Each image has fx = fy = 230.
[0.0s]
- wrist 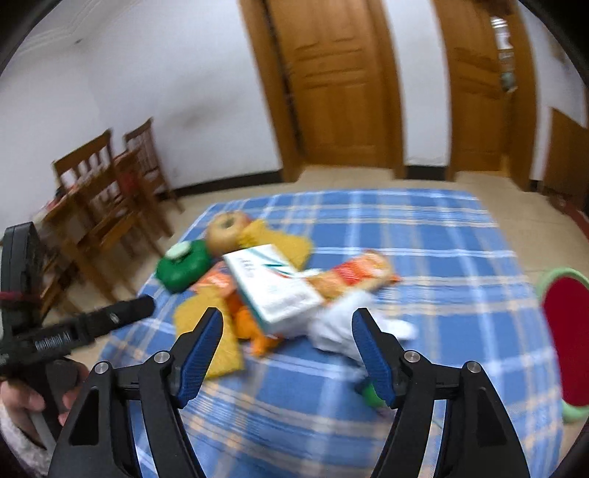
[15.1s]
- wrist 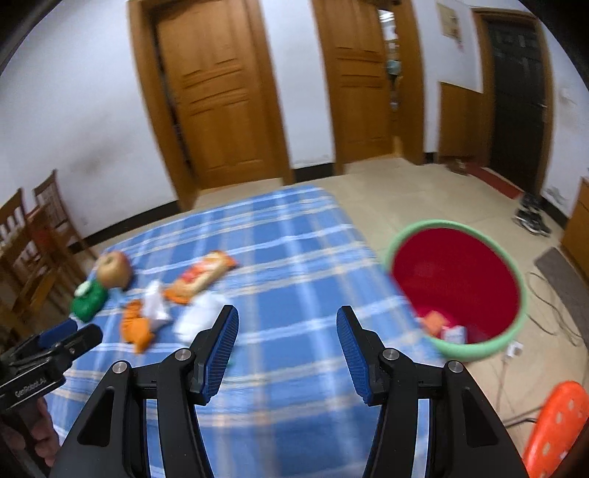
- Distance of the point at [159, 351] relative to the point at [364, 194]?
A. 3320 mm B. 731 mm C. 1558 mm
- C
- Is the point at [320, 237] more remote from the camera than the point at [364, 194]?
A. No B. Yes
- A
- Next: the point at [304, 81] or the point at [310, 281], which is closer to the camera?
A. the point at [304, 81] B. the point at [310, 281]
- B
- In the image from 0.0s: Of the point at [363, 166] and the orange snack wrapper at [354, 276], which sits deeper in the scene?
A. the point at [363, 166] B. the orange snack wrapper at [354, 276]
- A
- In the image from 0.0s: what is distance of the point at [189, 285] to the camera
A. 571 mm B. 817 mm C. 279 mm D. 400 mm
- C
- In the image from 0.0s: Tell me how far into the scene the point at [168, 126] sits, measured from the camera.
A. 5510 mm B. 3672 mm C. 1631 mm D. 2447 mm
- C
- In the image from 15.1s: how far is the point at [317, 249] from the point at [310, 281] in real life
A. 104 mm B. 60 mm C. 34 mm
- B
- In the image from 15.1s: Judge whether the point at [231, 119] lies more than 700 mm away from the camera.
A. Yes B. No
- A
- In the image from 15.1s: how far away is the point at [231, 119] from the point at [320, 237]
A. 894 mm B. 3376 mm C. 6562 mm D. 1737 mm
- D
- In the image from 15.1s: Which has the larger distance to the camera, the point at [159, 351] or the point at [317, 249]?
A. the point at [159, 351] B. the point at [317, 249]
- B
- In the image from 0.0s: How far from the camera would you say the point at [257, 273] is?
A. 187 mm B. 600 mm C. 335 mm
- A
